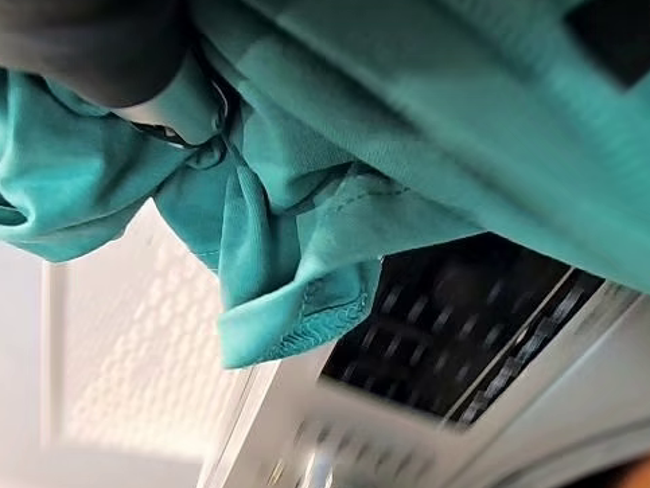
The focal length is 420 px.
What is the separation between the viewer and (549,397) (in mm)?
194

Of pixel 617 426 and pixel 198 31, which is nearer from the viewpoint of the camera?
pixel 198 31

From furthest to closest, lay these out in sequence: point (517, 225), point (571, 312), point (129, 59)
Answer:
point (571, 312) → point (517, 225) → point (129, 59)

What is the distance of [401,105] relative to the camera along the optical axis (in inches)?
3.04

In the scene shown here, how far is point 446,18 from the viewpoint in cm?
7.1

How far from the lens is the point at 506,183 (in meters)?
0.080

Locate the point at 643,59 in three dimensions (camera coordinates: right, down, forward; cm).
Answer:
(5.0, -2.9, 7.3)

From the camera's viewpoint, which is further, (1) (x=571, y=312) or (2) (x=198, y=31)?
(1) (x=571, y=312)

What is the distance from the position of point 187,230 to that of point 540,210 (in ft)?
0.258

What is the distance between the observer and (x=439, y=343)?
0.601 ft

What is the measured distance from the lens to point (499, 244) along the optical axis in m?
0.148

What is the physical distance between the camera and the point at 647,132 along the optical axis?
0.251 ft

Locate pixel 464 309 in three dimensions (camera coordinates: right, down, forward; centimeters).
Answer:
(5.7, 2.7, 17.4)

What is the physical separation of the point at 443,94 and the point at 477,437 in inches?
7.53

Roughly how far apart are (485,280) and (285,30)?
0.127 m

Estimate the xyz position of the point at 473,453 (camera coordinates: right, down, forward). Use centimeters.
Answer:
(7.8, 11.0, 21.7)

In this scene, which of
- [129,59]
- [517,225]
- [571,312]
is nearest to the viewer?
[129,59]

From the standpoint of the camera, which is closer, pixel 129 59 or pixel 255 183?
pixel 129 59

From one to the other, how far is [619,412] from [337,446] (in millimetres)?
134

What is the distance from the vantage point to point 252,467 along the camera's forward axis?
0.721ft

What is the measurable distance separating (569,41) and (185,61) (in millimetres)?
59

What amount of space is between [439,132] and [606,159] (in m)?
0.029

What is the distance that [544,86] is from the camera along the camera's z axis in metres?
0.074
